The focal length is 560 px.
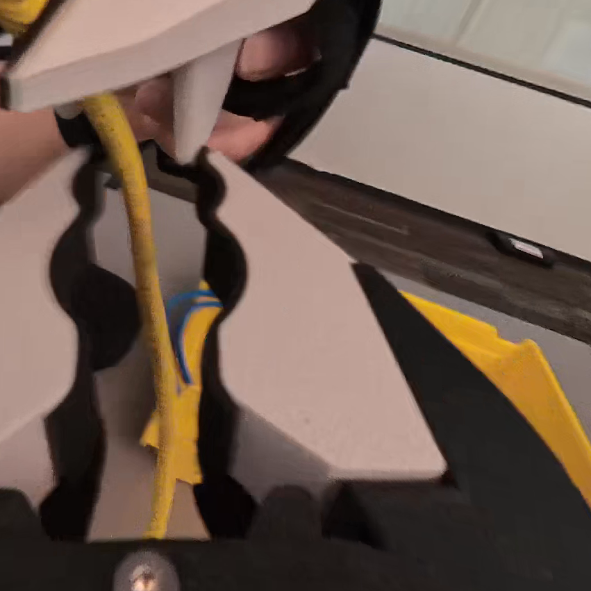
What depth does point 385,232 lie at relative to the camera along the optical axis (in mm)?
2802

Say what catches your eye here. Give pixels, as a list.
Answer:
- cord (137, 251)
- yellow bin (498, 381)

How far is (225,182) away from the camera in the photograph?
0.376 feet

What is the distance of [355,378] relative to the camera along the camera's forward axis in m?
0.082

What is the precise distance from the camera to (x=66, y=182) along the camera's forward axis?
0.106 meters

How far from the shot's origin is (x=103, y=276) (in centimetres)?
53.2

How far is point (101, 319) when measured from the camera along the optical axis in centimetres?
48.7

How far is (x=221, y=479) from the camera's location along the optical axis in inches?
16.66
